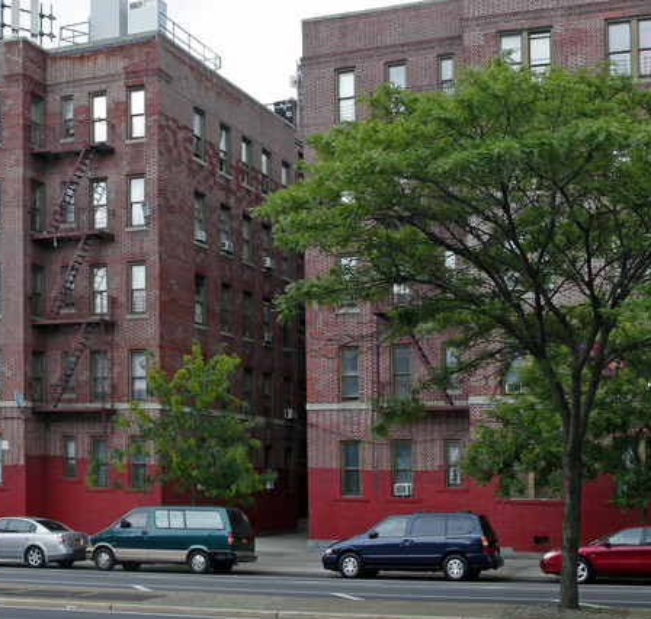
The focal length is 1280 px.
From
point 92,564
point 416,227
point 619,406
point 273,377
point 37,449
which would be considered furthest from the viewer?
point 273,377

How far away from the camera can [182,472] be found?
38.8 meters

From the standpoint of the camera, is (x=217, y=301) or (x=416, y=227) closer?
(x=416, y=227)

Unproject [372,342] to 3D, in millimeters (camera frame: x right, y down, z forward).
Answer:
(1481, 1019, 40273)

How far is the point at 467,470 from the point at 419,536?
2.67 meters

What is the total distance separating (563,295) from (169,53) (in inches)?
687

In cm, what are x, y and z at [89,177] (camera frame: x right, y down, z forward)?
(-841, -468, 4507)

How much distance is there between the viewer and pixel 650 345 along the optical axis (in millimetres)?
20909

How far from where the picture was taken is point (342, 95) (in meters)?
41.9

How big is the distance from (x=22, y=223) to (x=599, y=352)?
28104mm

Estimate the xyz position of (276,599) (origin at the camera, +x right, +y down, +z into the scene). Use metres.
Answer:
(-0.88, 5.19, 23.26)

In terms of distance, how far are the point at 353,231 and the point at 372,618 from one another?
6035 millimetres

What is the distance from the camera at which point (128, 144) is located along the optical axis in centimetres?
4475

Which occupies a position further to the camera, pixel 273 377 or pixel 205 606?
pixel 273 377

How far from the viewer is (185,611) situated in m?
21.6

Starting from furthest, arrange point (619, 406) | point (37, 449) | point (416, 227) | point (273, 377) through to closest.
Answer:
point (273, 377), point (37, 449), point (619, 406), point (416, 227)

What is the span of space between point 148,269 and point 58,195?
14.9 ft

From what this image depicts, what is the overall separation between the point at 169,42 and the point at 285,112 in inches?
671

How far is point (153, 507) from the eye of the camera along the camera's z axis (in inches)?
1337

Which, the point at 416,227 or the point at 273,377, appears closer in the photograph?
the point at 416,227

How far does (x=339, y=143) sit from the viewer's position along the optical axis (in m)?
19.7

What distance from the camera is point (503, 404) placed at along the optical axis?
1303 inches

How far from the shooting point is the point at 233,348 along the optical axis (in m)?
50.0
